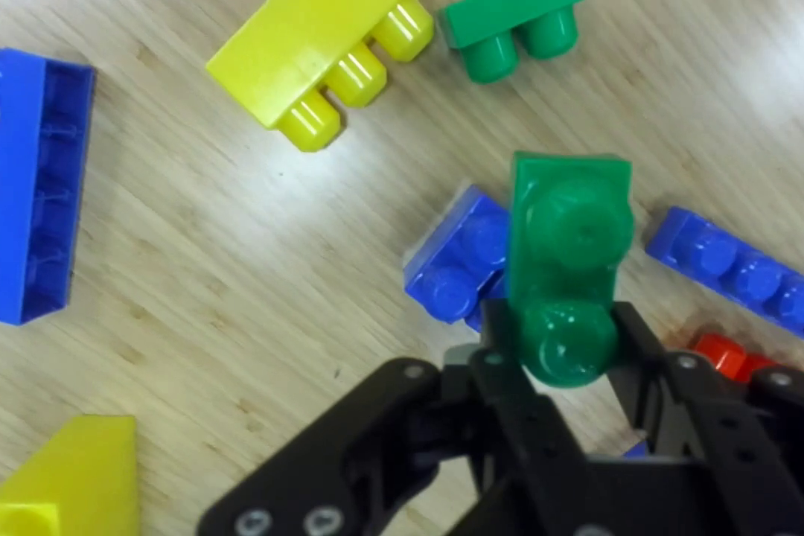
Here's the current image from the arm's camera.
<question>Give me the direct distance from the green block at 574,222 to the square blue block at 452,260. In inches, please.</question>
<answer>around 5.2 in</answer>
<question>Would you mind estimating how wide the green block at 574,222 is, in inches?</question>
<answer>around 1.2 in</answer>
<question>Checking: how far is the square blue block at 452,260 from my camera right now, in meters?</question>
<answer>around 0.269 m</answer>
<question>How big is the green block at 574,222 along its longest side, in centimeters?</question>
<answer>around 6.3 cm</answer>
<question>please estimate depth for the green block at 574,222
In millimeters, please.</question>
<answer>around 142 mm</answer>
